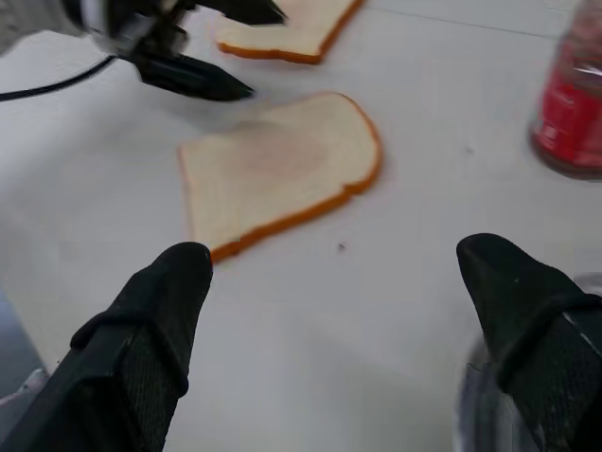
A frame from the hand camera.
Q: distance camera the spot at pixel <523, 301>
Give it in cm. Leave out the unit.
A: 7.2
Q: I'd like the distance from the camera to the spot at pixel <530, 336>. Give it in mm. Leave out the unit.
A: 69
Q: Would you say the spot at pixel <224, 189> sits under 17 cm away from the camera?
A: no
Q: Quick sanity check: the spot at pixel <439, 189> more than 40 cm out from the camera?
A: no
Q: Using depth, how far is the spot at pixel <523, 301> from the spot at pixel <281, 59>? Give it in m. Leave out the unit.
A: 0.322
